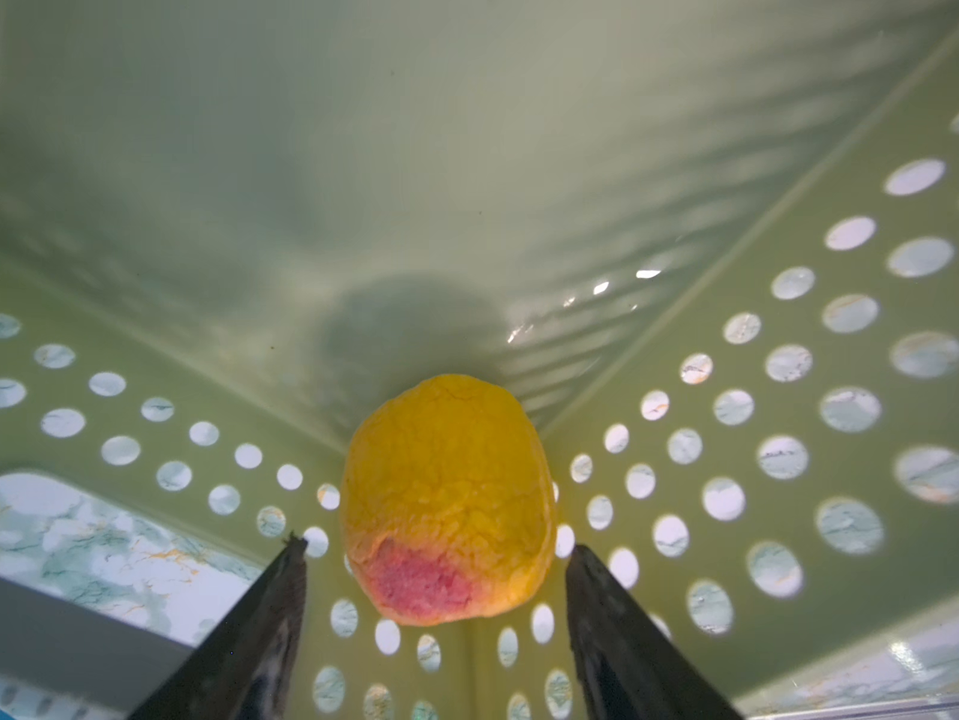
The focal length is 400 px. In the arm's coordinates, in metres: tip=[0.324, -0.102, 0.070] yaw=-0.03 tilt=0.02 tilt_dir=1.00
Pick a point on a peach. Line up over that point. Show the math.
Peach: at (447, 499)
Spot straight below the gripper: (428, 521)
Gap right in the image ≈ 0.005 m
Gap up in the image ≈ 0.004 m
Image right, in the arm's axes = (cos(yaw), sin(yaw)) = (cos(-0.03), sin(-0.03)) = (1.000, -0.030)
Image up, in the arm's axes = (-sin(yaw), cos(yaw)) = (0.030, 1.000)
Move = gap right × image right + gap up × image up = 0.005 × (1.000, -0.030) + 0.004 × (0.030, 1.000) = (0.005, 0.004) m
New position = tip + move = (0.324, -0.102) + (0.005, 0.004) = (0.329, -0.098) m
Length of the move = √(0.005² + 0.004²) = 0.006 m
Lined up before the move (within 0.02 m)? 0.006 < 0.02, so yes
